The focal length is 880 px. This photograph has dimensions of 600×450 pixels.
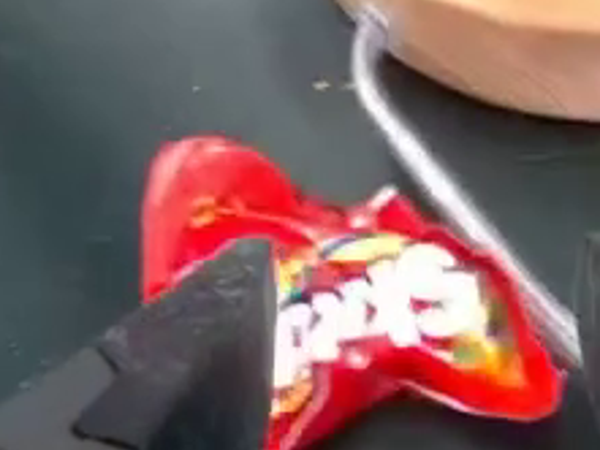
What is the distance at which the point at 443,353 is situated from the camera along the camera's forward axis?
0.13 metres

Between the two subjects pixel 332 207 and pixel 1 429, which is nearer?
pixel 1 429

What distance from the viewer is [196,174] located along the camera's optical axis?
0.497 feet

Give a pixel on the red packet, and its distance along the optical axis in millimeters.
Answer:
(346,318), 137 millimeters

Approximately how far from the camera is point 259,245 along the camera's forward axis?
0.333ft

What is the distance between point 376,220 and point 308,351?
2.4cm

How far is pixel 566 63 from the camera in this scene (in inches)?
5.70

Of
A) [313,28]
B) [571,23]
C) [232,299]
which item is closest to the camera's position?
[232,299]

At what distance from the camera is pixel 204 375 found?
2.83 inches

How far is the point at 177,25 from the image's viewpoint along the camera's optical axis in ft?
0.64

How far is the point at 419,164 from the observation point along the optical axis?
162mm

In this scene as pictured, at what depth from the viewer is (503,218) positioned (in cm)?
15.9

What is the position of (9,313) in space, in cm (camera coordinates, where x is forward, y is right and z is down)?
(18.0, -5.7, 1.7)

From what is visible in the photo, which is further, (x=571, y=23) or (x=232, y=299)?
(x=571, y=23)

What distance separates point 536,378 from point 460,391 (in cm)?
1.2

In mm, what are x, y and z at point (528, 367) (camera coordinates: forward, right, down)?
(133, 34, 21)

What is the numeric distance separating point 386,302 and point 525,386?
0.079 ft

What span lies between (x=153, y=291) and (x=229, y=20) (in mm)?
69
